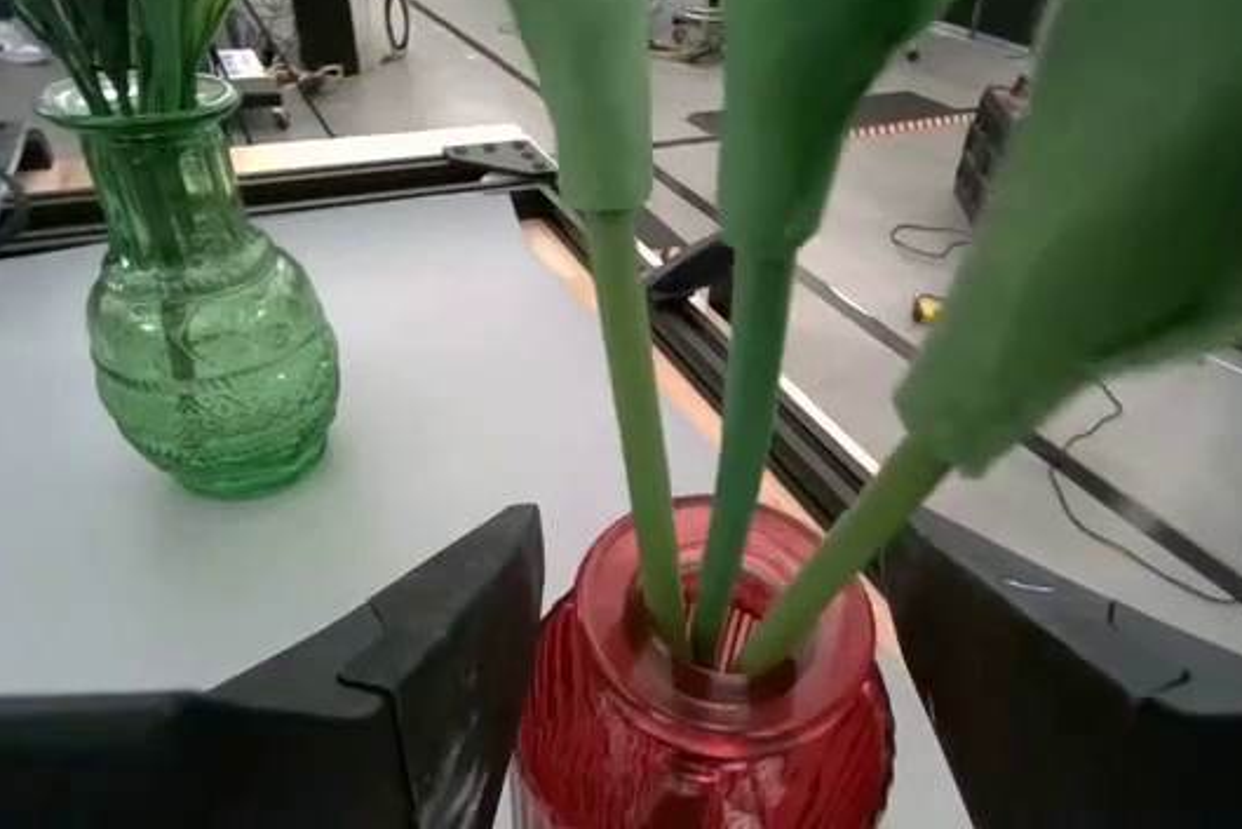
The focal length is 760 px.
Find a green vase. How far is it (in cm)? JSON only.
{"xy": [214, 344], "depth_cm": 23.9}
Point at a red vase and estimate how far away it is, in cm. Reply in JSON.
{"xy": [667, 745], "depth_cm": 8.3}
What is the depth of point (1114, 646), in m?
0.065
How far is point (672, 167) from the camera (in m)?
3.145
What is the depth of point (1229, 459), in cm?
180.6
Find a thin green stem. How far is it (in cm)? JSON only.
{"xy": [761, 304], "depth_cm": 5.8}
